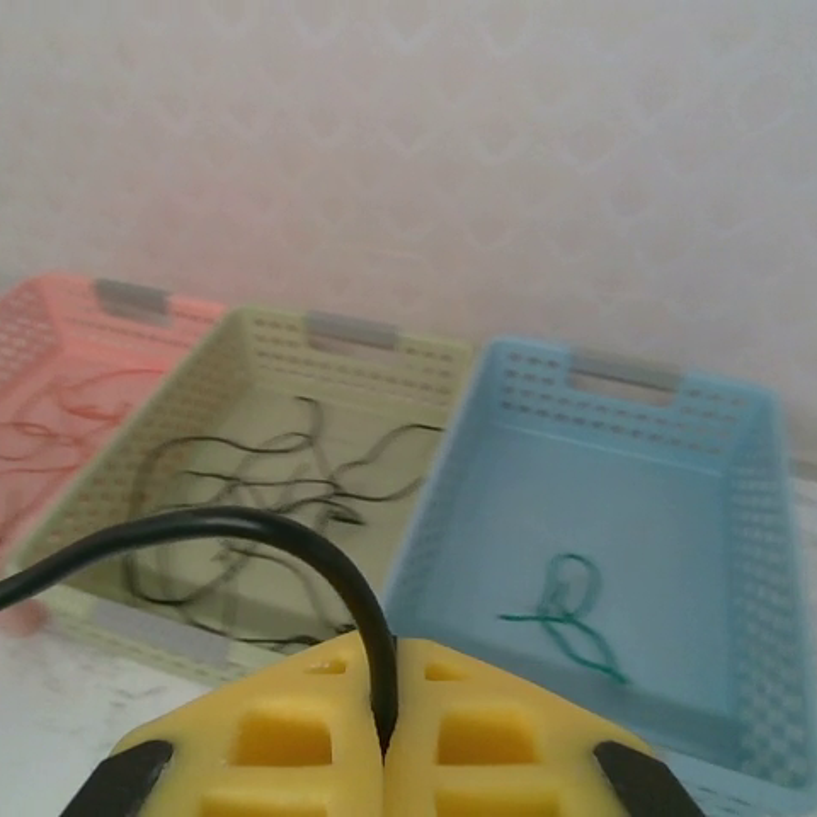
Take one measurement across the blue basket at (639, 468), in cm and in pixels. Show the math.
Physical span ≈ 21.2 cm
Opposite edges: (426, 487), (807, 629)
Apparent span = sqrt((807 - 426)^2 + (629 - 487)^2) = 407 px
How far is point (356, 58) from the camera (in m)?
0.455
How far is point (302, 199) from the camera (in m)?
0.542
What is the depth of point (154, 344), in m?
0.612
